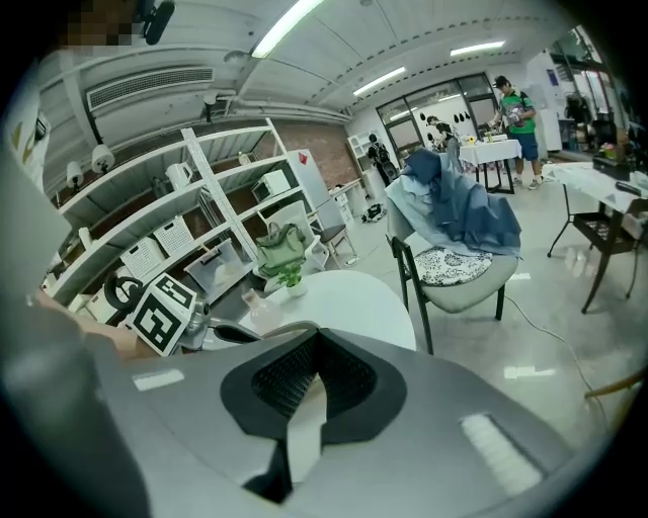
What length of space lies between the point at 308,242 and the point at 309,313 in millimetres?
900

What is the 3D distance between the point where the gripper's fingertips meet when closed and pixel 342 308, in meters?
0.225

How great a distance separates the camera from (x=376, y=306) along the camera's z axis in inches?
10.94

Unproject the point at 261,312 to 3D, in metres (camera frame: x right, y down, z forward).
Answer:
(-0.145, 0.138, 0.342)

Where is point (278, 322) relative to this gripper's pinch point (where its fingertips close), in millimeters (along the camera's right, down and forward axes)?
(-100, 114, 247)

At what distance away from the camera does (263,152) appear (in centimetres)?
211.0

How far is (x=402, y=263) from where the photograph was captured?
59.2 cm

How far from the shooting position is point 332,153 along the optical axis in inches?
133.68

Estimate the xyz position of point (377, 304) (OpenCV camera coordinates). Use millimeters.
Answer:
(107, 96, 281)

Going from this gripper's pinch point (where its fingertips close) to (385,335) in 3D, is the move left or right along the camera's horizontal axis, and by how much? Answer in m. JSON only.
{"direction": "right", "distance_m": 0.108}

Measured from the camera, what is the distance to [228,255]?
1.129 meters

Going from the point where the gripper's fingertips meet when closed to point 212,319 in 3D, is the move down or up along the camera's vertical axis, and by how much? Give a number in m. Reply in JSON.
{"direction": "down", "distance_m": 0.050}

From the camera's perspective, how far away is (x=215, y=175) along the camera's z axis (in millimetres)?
1081

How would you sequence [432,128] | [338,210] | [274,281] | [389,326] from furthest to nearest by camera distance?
[432,128]
[338,210]
[274,281]
[389,326]

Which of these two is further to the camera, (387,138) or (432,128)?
(387,138)

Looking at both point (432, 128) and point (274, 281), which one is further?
point (432, 128)

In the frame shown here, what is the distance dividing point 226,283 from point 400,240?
1267mm

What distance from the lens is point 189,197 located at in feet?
3.562

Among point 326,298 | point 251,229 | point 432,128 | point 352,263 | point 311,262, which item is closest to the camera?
point 326,298

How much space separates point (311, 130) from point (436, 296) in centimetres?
395.7

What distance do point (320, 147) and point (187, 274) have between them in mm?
3554

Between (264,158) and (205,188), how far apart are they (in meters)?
1.338

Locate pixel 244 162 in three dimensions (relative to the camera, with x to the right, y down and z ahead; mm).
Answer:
(-812, -971, 1360)

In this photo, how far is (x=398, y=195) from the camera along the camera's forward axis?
65.8cm

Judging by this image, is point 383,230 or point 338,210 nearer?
point 383,230

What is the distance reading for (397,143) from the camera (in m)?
3.654

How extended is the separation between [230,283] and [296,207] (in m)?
0.844
